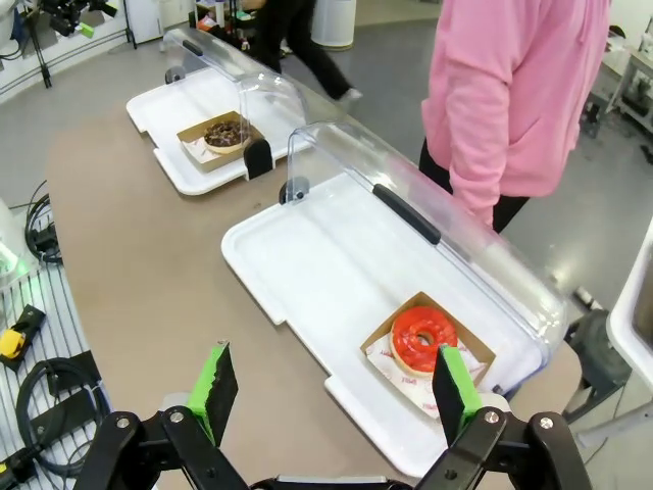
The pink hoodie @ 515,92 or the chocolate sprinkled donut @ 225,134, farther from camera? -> The chocolate sprinkled donut.
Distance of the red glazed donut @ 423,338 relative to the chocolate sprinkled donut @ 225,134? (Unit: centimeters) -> About 54.5 cm.
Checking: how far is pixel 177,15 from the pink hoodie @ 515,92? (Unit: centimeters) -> Roughly 383.5 cm in a straight line.
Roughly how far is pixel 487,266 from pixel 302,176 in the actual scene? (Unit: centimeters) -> I'd say 33.3 cm.
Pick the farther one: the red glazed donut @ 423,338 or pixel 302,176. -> Pixel 302,176, by depth.
